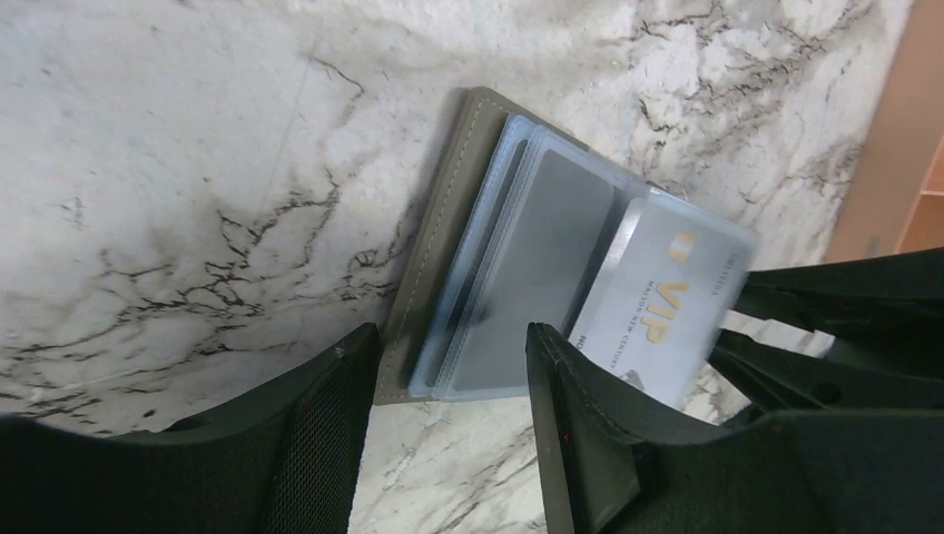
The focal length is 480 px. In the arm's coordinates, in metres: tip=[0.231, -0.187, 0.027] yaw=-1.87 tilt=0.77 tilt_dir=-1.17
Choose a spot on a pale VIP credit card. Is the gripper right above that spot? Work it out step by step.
Pale VIP credit card: at (674, 272)
Spot straight below the gripper: (428, 315)
Gap right in the image: about 0.094 m
Gap up in the image: about 0.002 m
Image right, in the arm's axes = (cos(yaw), sin(yaw)) = (cos(-1.87), sin(-1.87)) = (-0.295, -0.956)
Image up, in the arm's axes = (-sin(yaw), cos(yaw)) = (0.956, -0.295)
Move = gap right * image right + gap up * image up = 0.094 * (-0.295, -0.956) + 0.002 * (0.956, -0.295) = (-0.026, -0.090) m
Goal = tip + move = (0.231, -0.187) + (-0.026, -0.090) = (0.205, -0.277) m
Length of the move = sqrt((-0.026)^2 + (-0.090)^2) = 0.094 m
Lined up (within 0.02 m)? 0.094 >= 0.02, so no
